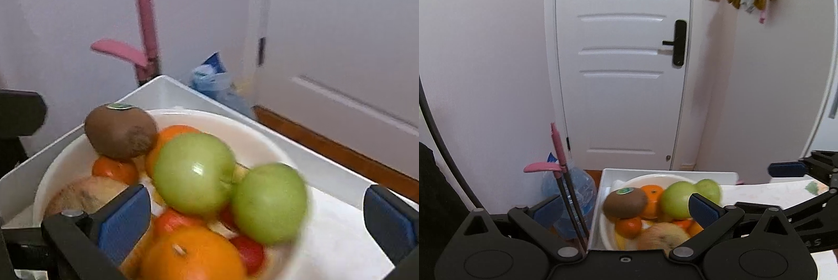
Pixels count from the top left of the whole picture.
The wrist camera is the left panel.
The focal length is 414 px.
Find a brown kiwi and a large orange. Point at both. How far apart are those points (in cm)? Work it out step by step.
Brown kiwi: at (120, 131), depth ≈ 27.2 cm
Large orange: at (194, 271), depth ≈ 20.3 cm
Offset across the image ≈ 9.1 cm
Depth offset = 27.2 - 20.3 = 6.9 cm
Straight-line distance = √(offset across the image² + depth offset²) = √(9.1² + 6.9²) = 11.4 cm
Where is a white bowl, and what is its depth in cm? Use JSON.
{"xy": [248, 129], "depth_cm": 33.9}
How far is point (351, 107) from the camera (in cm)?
135.4
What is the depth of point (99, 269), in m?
0.068
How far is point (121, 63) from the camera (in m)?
0.988
